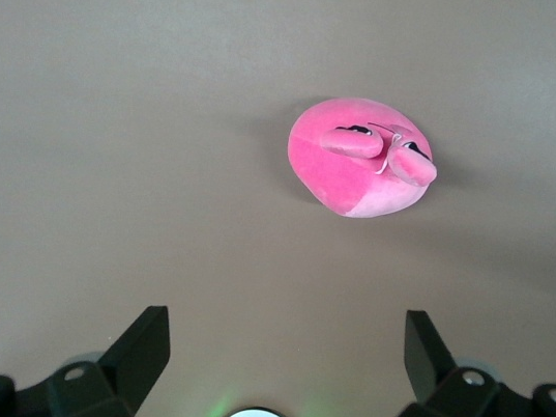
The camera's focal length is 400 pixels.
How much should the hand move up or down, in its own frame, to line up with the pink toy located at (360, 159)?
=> up 6.4 centimeters
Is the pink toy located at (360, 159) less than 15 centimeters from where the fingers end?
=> nope
